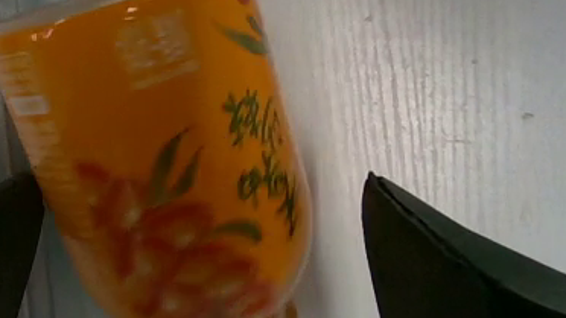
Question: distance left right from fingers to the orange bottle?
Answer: 1.0 cm left

